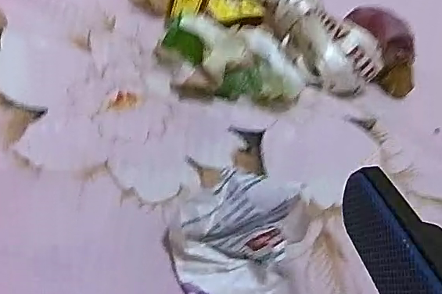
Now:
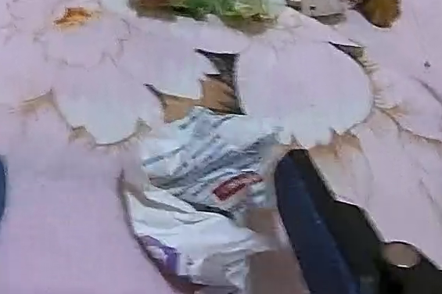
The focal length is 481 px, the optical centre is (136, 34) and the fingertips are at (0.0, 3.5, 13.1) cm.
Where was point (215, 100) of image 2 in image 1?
[244, 170]
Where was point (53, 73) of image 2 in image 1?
[107, 146]
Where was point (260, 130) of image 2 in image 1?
[283, 194]
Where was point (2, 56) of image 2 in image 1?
[63, 132]
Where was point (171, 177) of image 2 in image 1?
[207, 235]
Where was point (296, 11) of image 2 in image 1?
[316, 89]
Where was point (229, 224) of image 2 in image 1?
[260, 271]
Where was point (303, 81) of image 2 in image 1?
[319, 152]
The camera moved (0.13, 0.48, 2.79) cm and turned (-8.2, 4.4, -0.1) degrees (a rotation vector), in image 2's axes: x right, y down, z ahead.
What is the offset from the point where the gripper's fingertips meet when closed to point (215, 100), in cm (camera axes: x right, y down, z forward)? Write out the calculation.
In image 1: (244, 170)
Lens distortion: too large to triangulate
Estimated depth ~ 15.0 cm
Right of the camera = (x - centre x) * depth / focal length = (215 - 136) * 15.0 / 481 = 2.5 cm
Down from the camera = (y - centre y) * depth / focal length = (100 - 34) * 15.0 / 481 = 2.1 cm
Offset = (right, down, depth) - fingertips = (2.5, 2.1, 15.0) - (0.0, 3.5, 13.1) = (2.5, -1.4, 1.9) cm
Between the fingers? no
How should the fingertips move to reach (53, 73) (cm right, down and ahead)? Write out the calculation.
In image 1: (107, 146)
Lens distortion: small
Corrected for the turn = (107, 146) rotated by (8.2, -4.4, 0.1) degrees = (71, 76)
Parallax in x = 71 - 53 = 18 px
Pixels from centre = 71 - 136 = -65 px
Depth = (focal length * move right - pixels from centre * move ahead) / parallax = (481 * 0.13 - (-65) * 2.79) / 18 = (62.53 - (-181.35)) / 18 = 243.88 / 18 = 13.5 cm
Right of the camera = (x - centre x) * depth / focal length = (53 - 136) * 13.5 / 481 = -2.3 cm
Down from the camera = (y - centre y) * depth / focal length = (73 - 34) * 13.5 / 481 = 1.1 cm
Offset = (right, down, depth) - fingertips = (-2.3, 1.1, 13.5) - (0.0, 3.5, 13.1) = (-2.3, -2.4, 0.4) cm
Between the fingers? no
